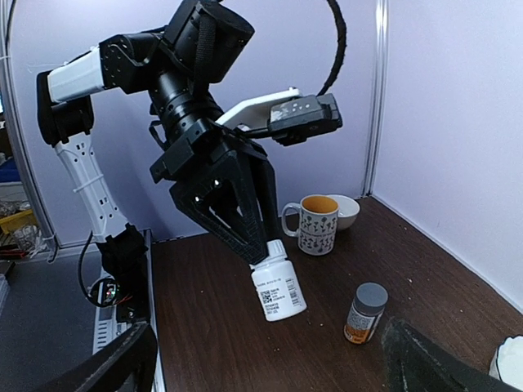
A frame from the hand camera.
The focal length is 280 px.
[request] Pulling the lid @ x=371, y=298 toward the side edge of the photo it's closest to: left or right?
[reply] right
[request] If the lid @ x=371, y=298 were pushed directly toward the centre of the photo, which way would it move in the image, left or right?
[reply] left
